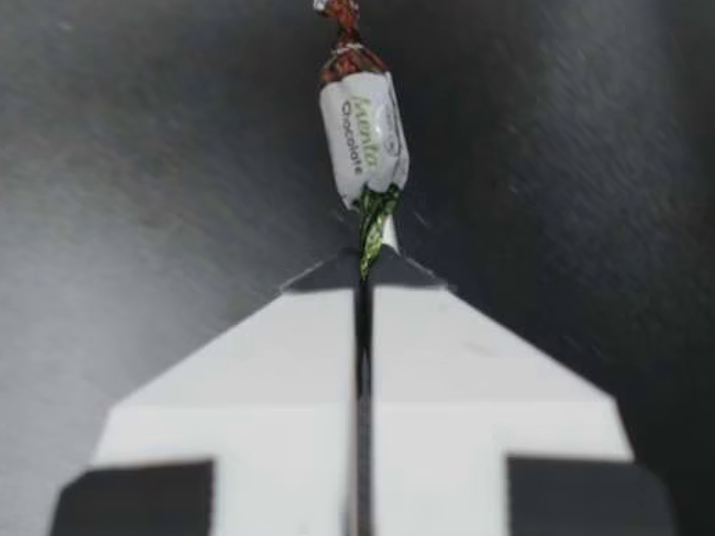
(1) Quick check: how far is pixel <96, 272> from pixel <158, 270> (cm)? Leave out the unit.
Solution: 3
(2) distance from camera to pixel <158, 270> (cm)? Leave out the unit.
Solution: 36
(3) Camera distance of pixel <623, 376> (cm)? Leave out the unit.
Solution: 33
(4) Looking at this photo, what's the depth of pixel <309, 231> (cm)? Leave out the unit.
Solution: 36
(5) Pixel <174, 10> further away than pixel <714, 431>? Write 1 for yes and 0 for no.
Solution: 1
